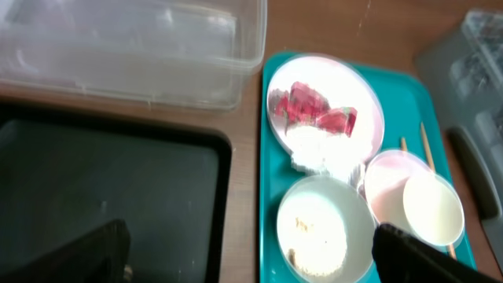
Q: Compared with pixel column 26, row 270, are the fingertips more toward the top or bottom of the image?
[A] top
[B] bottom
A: [A]
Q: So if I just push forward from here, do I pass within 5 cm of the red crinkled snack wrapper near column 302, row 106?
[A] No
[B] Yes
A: [A]
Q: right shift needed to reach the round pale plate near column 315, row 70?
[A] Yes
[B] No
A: [A]
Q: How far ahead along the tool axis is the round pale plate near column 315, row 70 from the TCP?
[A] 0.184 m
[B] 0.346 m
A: [B]
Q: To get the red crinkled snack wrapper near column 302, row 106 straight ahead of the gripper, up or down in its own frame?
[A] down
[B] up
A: [A]
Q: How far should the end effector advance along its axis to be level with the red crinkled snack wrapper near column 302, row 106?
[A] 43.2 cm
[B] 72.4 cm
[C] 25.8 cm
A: [C]
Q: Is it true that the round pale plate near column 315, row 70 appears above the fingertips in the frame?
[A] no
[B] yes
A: [B]
